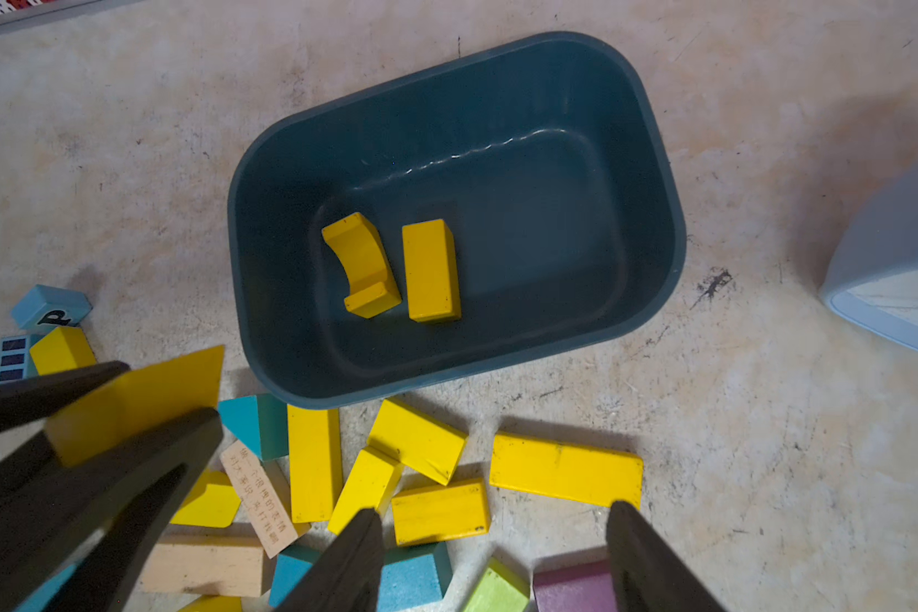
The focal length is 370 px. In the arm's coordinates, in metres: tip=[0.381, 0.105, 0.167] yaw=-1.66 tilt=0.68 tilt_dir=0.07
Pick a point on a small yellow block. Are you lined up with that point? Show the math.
Small yellow block: pixel (544, 467)
Going straight down, the gripper lands at: (520, 462)
Error right in the picture: about 0.014 m
Error up in the picture: about -0.002 m
Picture right, in the arm's axes = (cos(yaw), sin(yaw)) = (cos(-1.66), sin(-1.66)) = (-0.089, -0.996)
Picture up, in the arm's axes = (-sin(yaw), cos(yaw)) = (0.996, -0.089)
Move = error right * picture right + error up * picture up = 0.014 * (-0.089, -0.996) + (-0.002) * (0.996, -0.089) = (-0.003, -0.014) m
Goal = tip + move = (0.381, 0.105) + (-0.003, -0.014) = (0.378, 0.091) m
Distance to move = sqrt((-0.003)^2 + (-0.014)^2) = 0.014 m
Lined up (within 0.02 m)? 0.014 < 0.02, so yes
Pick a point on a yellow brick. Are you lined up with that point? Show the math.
Yellow brick: pixel (422, 442)
Going straight down, the gripper lands at: (520, 462)
Error right in the picture: about -0.063 m
Error up in the picture: about 0.010 m
Picture right, in the arm's axes = (cos(yaw), sin(yaw)) = (cos(-1.66), sin(-1.66)) = (-0.089, -0.996)
Picture up, in the arm's axes = (-sin(yaw), cos(yaw)) = (0.996, -0.089)
Move = error right * picture right + error up * picture up = -0.063 * (-0.089, -0.996) + 0.010 * (0.996, -0.089) = (0.016, 0.062) m
Goal = tip + move = (0.381, 0.105) + (0.016, 0.062) = (0.397, 0.167) m
Distance to move = sqrt(0.016^2 + 0.062^2) = 0.064 m
Lined up (within 0.02 m)? 0.064 >= 0.02, so no
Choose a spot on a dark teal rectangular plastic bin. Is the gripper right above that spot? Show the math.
Dark teal rectangular plastic bin: pixel (511, 143)
Going straight down, the gripper lands at: (520, 462)
Error right in the picture: about -0.004 m
Error up in the picture: about 0.204 m
Picture right, in the arm's axes = (cos(yaw), sin(yaw)) = (cos(-1.66), sin(-1.66)) = (-0.089, -0.996)
Picture up, in the arm's axes = (-sin(yaw), cos(yaw)) = (0.996, -0.089)
Move = error right * picture right + error up * picture up = -0.004 * (-0.089, -0.996) + 0.204 * (0.996, -0.089) = (0.204, -0.014) m
Goal = tip + move = (0.381, 0.105) + (0.204, -0.014) = (0.585, 0.091) m
Distance to move = sqrt(0.204^2 + (-0.014)^2) = 0.204 m
Lined up (within 0.02 m)? 0.204 >= 0.02, so no
